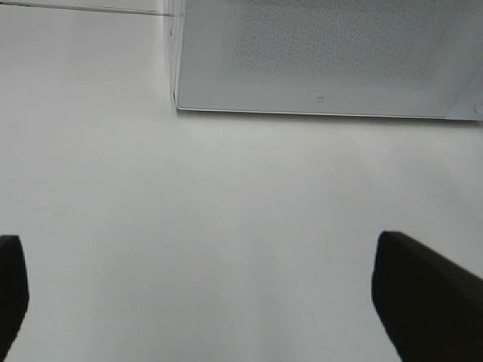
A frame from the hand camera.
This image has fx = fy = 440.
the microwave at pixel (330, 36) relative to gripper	14 centimetres to the right; 2 centimetres up; 37 centimetres forward
